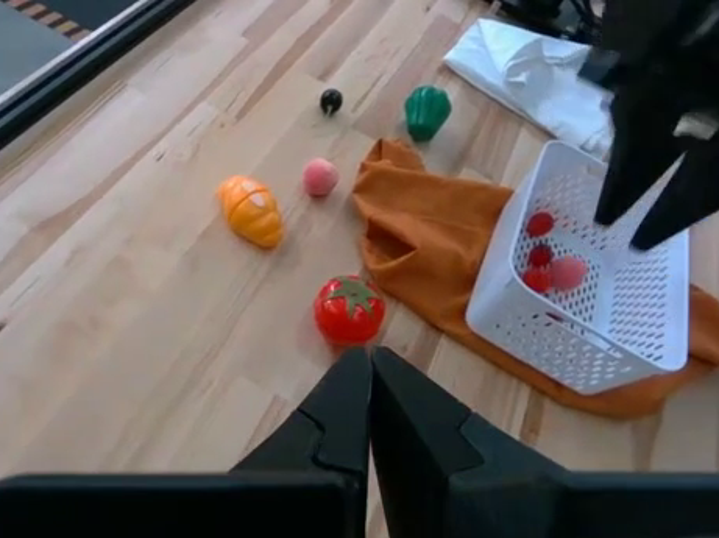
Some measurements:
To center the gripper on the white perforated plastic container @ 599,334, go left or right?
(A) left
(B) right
(B)
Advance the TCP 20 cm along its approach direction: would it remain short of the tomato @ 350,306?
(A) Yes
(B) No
(A)
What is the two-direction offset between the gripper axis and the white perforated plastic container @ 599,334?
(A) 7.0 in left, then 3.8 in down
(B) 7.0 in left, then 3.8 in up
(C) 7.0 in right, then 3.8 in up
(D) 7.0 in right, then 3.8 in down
(D)
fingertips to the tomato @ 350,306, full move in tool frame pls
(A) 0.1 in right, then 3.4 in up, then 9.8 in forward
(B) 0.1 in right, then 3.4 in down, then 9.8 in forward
(B)
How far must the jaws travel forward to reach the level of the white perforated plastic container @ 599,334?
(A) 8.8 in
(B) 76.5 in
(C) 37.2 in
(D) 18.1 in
(A)
